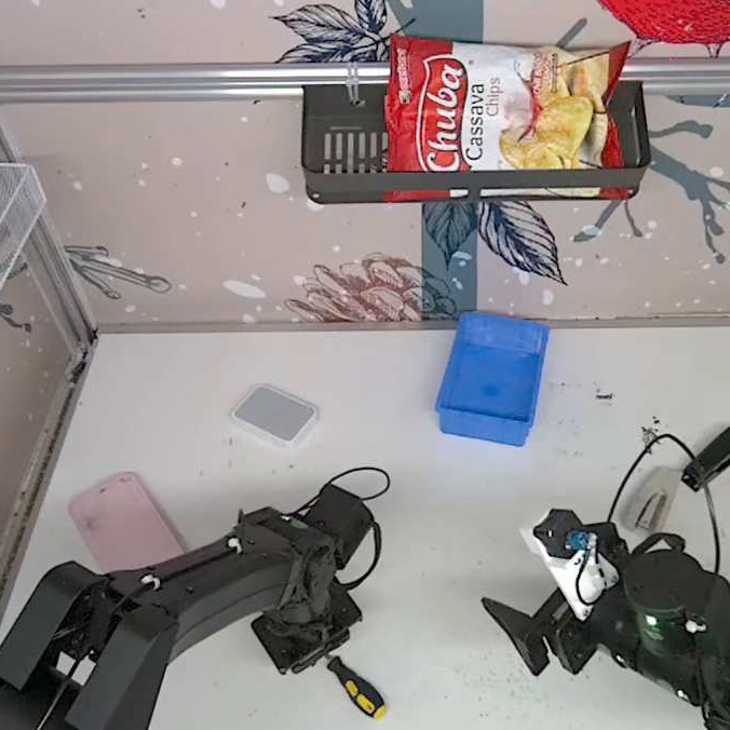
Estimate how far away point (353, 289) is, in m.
1.228
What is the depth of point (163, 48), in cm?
93.2
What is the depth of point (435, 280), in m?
1.226
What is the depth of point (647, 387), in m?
1.167
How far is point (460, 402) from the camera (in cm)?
113.3
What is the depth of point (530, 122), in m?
0.893
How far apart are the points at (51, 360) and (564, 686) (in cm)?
90.1
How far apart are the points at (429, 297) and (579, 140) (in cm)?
42.1
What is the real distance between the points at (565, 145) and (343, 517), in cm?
48.8
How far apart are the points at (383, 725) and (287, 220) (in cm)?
68.6
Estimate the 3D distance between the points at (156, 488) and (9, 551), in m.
0.215
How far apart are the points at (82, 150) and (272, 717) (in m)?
0.754
